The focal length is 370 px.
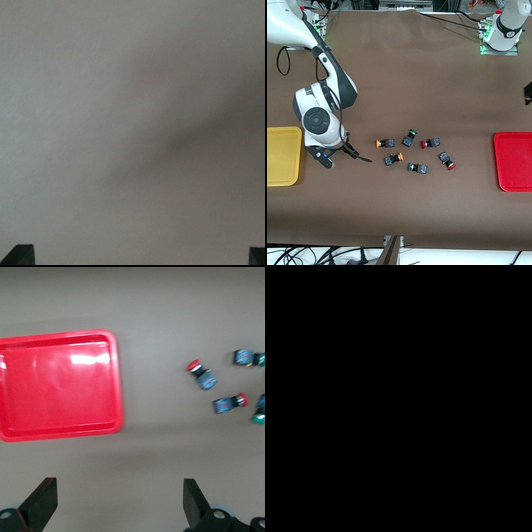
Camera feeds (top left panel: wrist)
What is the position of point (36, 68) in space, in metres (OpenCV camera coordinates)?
(-0.065, -0.044, 0.253)

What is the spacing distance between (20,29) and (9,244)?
0.505ft

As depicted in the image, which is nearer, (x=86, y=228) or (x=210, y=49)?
(x=210, y=49)

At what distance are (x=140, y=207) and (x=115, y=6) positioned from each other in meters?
0.14

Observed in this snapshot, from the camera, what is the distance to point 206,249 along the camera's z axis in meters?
0.27

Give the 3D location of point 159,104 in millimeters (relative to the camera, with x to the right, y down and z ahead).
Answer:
(19, -20, 255)

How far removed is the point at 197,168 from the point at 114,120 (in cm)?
6.9

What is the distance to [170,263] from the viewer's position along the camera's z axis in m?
0.28

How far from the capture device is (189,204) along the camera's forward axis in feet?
0.88

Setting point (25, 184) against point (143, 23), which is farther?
point (25, 184)

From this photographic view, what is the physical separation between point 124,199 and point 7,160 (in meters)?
0.09

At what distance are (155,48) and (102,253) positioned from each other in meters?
0.15

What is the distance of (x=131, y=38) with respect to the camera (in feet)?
0.81

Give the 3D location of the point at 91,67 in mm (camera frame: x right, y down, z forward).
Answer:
(-28, -45, 252)

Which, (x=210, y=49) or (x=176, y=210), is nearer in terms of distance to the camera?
(x=210, y=49)

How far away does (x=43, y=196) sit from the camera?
0.887 ft

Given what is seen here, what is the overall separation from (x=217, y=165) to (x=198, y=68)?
0.07 meters

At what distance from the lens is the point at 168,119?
0.26 m

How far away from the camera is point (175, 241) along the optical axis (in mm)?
274

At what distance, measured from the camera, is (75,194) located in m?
0.27

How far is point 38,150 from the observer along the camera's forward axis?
0.867 ft
